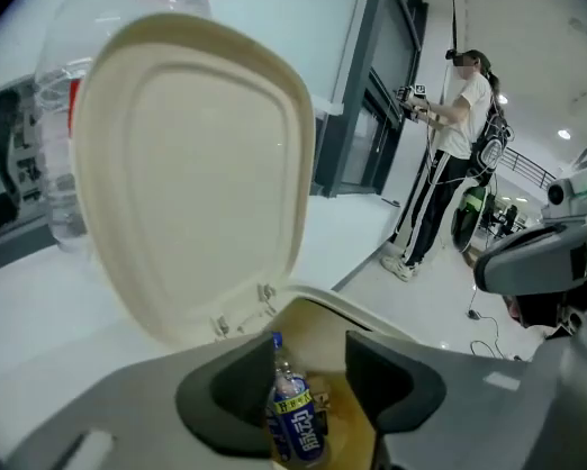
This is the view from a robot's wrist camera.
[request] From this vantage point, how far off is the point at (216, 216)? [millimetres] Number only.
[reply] 124
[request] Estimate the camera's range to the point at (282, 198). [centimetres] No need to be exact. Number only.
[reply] 18
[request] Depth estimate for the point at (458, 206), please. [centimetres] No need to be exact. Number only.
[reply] 101
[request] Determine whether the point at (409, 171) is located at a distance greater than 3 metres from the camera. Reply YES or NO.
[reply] NO
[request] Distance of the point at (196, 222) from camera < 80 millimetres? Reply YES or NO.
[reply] NO
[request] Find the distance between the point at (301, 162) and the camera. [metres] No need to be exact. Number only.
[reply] 0.18
